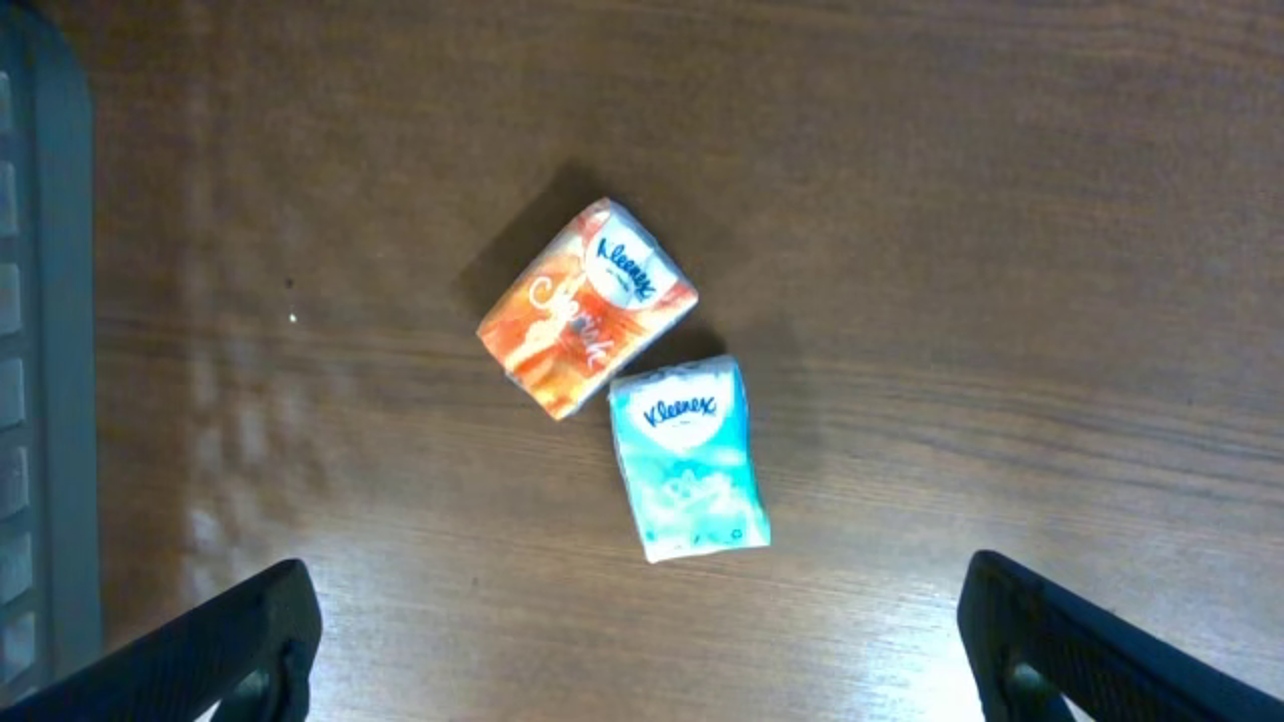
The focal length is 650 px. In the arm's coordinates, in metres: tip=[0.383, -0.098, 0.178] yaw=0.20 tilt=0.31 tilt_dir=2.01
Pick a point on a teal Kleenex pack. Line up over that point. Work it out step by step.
Teal Kleenex pack: at (679, 408)
Spot straight below the gripper: (673, 385)
Gap right in the picture ≈ 0.002 m
Gap up in the picture ≈ -0.009 m
Picture right, in the arm's axes = (cos(yaw), sin(yaw)) = (cos(0.20), sin(0.20)) = (0.980, 0.199)
Picture up, in the arm's axes = (-sin(yaw), cos(yaw)) = (-0.199, 0.980)
Move = gap right · picture right + gap up · picture up = 0.002 · (0.980, 0.199) + (-0.009) · (-0.199, 0.980) = (0.004, -0.008) m
Target = tip + move = (0.383, -0.098) + (0.004, -0.008) = (0.387, -0.106) m
Length of the move = √(0.004² + (-0.008)²) = 0.009 m
Already lined up (within 0.02 m)? 0.009 < 0.02, so yes
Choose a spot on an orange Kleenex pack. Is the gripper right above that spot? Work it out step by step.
Orange Kleenex pack: at (598, 297)
Spot straight below the gripper: (673, 385)
Gap right in the picture ≈ -0.029 m
Gap up in the picture ≈ 0.033 m
Picture right, in the arm's axes = (cos(yaw), sin(yaw)) = (cos(0.20), sin(0.20)) = (0.980, 0.199)
Picture up, in the arm's axes = (-sin(yaw), cos(yaw)) = (-0.199, 0.980)
Move = gap right · picture right + gap up · picture up = -0.029 · (0.980, 0.199) + 0.033 · (-0.199, 0.980) = (-0.035, 0.027) m
Target = tip + move = (0.383, -0.098) + (-0.035, 0.027) = (0.348, -0.071) m
Length of the move = √((-0.035)² + 0.027²) = 0.044 m
Lined up (within 0.02 m)? 0.044 ≥ 0.02, so no
